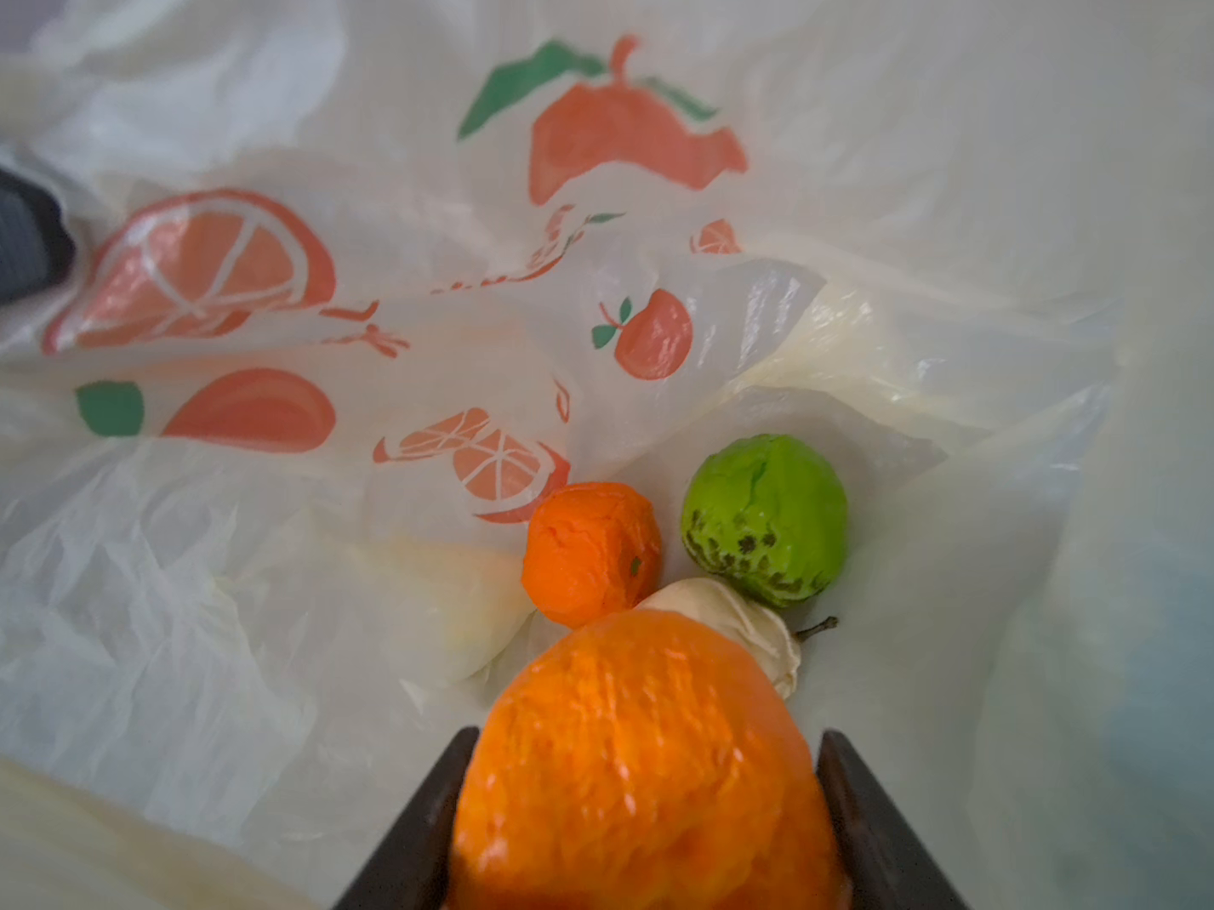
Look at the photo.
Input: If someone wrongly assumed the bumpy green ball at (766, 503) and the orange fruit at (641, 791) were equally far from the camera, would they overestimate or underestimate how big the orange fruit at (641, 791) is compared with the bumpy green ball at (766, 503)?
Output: Overestimate
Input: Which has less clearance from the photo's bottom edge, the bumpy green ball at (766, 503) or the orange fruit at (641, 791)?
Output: The orange fruit
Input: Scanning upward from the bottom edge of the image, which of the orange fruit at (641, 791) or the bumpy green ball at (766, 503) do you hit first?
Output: The orange fruit
